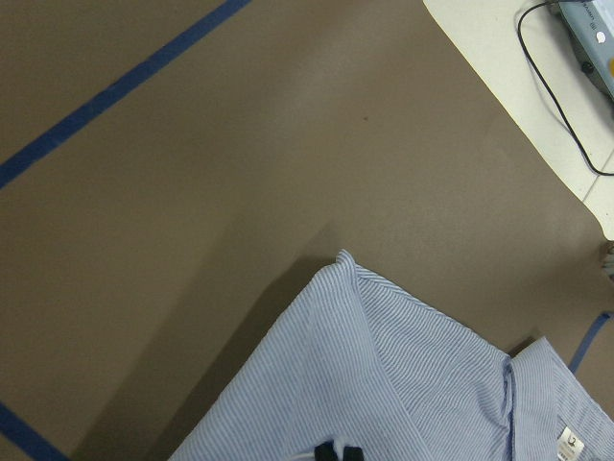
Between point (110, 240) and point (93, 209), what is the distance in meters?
0.02

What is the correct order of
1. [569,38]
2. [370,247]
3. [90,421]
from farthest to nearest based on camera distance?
[569,38] > [370,247] > [90,421]

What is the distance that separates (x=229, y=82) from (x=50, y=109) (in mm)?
108

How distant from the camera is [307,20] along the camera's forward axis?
0.33m

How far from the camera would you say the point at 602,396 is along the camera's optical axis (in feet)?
1.30

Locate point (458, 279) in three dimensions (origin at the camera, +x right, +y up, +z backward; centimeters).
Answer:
(11.8, -3.7, -34.9)

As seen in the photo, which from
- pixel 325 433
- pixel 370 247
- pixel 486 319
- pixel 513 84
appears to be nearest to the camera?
pixel 325 433

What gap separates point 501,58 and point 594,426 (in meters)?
0.41

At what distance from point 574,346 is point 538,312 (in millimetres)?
51

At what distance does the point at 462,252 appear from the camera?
354 millimetres

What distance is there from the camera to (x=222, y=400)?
0.25 meters

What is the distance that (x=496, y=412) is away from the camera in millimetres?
341

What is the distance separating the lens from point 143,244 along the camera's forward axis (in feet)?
0.86

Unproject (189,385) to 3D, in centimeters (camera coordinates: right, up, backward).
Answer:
(-6.9, -8.9, -26.2)

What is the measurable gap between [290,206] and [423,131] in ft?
0.43

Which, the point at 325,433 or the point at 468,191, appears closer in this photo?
the point at 325,433

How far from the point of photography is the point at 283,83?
1.021 feet

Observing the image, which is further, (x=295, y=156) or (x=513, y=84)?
(x=513, y=84)

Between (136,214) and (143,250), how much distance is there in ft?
0.07

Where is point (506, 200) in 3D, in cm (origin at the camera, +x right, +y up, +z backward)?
(16.8, 2.8, -37.8)

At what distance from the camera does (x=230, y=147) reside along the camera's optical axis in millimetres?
290

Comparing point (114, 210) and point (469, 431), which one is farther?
point (469, 431)

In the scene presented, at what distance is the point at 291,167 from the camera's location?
30.5cm
